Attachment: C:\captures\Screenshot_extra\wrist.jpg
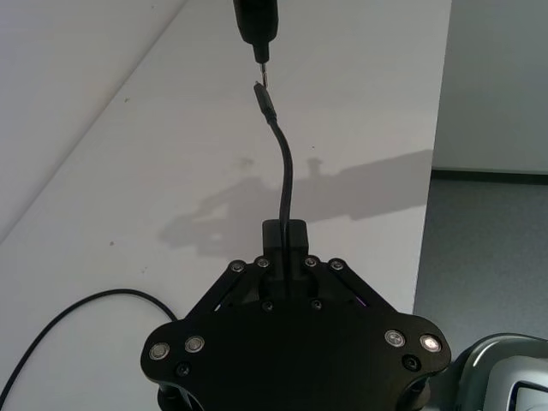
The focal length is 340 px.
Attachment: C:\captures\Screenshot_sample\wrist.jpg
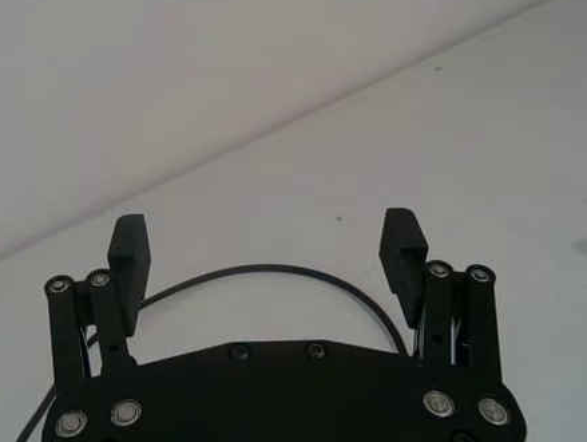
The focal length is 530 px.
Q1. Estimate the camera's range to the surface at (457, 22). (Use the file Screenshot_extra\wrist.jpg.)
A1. 85.0cm

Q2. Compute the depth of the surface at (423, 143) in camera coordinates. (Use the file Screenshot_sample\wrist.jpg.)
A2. 50.1cm

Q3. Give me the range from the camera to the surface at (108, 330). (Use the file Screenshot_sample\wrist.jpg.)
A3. 13.2cm

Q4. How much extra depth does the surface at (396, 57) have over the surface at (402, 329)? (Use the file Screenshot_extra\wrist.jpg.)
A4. 42.2cm

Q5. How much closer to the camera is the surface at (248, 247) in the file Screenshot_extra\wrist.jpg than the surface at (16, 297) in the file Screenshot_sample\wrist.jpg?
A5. 6.3cm

